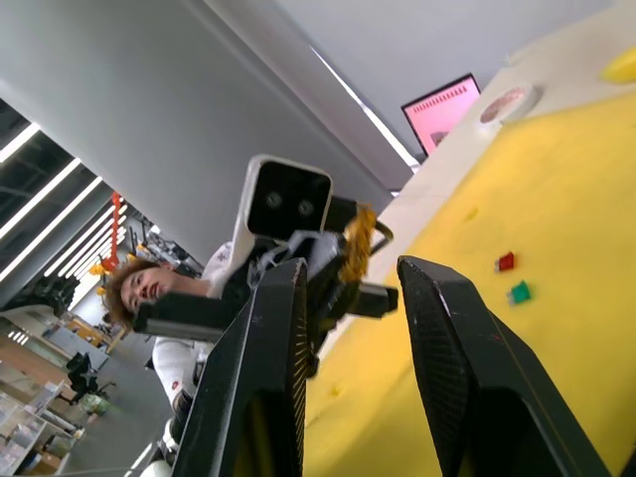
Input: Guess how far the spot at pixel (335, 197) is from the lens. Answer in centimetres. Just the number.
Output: 24.9
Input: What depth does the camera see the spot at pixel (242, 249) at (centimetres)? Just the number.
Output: 22.7
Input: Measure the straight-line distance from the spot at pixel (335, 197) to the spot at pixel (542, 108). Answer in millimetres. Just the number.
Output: 502
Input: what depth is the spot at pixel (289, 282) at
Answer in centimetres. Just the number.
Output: 7.9
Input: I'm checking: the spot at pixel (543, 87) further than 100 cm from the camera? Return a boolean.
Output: False
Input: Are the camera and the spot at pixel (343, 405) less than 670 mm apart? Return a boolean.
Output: True
